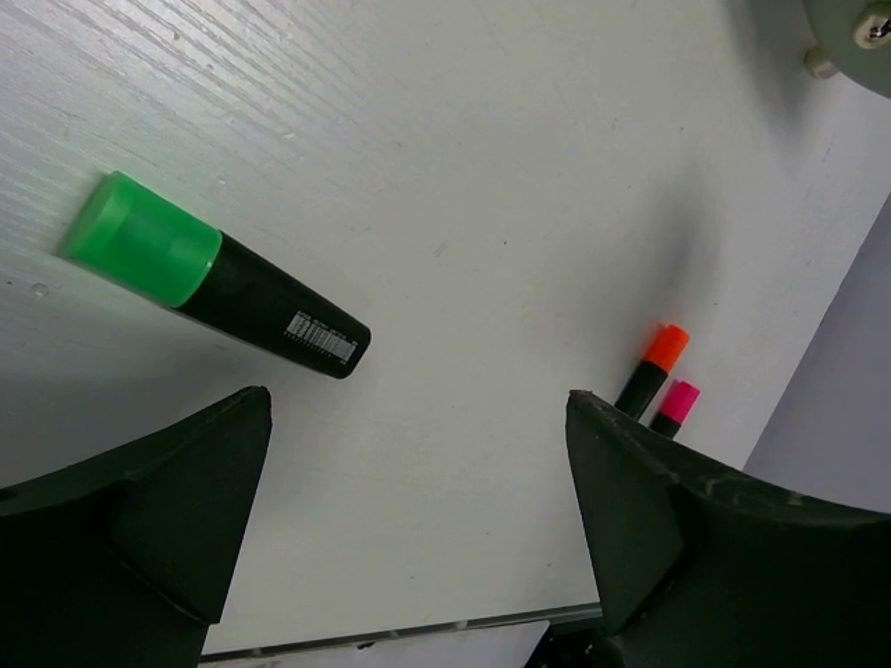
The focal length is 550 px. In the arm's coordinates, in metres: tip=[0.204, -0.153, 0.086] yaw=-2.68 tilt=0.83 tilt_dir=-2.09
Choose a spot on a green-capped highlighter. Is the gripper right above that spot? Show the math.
Green-capped highlighter: pixel (210, 273)
Spot straight below the gripper: (302, 329)
Offset right in the image ≈ -0.028 m
Offset up in the image ≈ 0.027 m
Image right, in the arm's axes = (cos(yaw), sin(yaw)) = (cos(-2.68), sin(-2.68)) = (-0.895, -0.445)
Image up, in the arm's axes = (-sin(yaw), cos(yaw)) = (0.445, -0.895)
Move = offset right × image right + offset up × image up = -0.028 × (-0.895, -0.445) + 0.027 × (0.445, -0.895) = (0.037, -0.012) m
Target = tip + move = (0.204, -0.153) + (0.037, -0.012) = (0.241, -0.165) m
Distance to move = √(0.037² + (-0.012)²) = 0.039 m
Lined up (within 0.02 m)? 0.039 ≥ 0.02, so no
